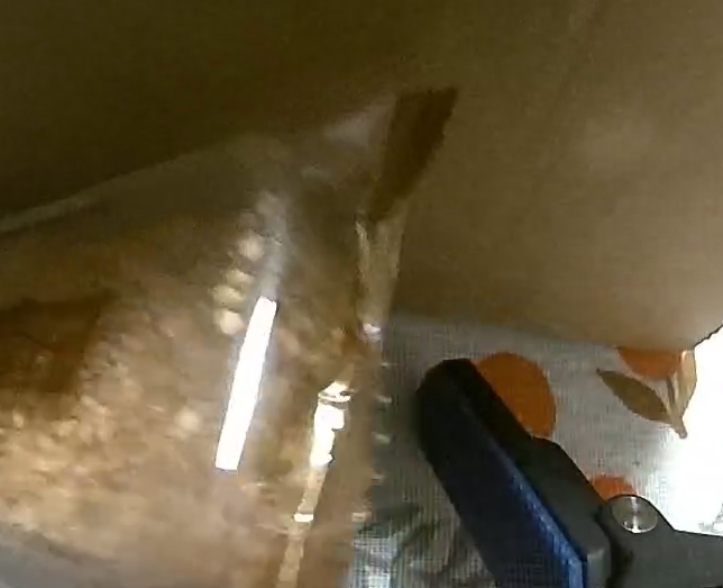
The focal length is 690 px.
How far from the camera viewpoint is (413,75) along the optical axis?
0.072 meters

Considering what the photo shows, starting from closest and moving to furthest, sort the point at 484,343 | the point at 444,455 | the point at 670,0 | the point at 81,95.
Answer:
1. the point at 670,0
2. the point at 81,95
3. the point at 444,455
4. the point at 484,343

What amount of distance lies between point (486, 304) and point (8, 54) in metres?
0.089

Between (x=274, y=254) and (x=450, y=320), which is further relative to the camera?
(x=450, y=320)

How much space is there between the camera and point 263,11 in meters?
0.065

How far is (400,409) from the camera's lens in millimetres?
126

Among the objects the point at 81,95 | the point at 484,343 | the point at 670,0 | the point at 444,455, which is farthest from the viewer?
the point at 484,343

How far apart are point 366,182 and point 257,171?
13 millimetres

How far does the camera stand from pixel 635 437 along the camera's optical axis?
132 mm

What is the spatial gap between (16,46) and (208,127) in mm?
26

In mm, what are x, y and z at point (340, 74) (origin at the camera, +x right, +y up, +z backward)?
(-2, 24, -73)

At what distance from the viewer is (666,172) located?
83 millimetres

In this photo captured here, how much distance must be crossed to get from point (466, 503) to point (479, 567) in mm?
20

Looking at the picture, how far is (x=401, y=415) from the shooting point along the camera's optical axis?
0.411ft

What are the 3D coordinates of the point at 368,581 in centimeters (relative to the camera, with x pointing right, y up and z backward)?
(0.4, -4.9, -11.2)

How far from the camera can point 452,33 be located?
0.217 ft

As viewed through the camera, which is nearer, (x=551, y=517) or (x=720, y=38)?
(x=720, y=38)

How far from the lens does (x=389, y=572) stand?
11.3 cm

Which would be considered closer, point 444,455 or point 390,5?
point 390,5

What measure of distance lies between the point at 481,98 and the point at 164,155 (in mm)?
44

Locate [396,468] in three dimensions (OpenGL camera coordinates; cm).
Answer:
(0.8, -3.1, -12.1)

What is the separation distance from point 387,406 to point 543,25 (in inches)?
3.06

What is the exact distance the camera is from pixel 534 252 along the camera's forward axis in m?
0.106
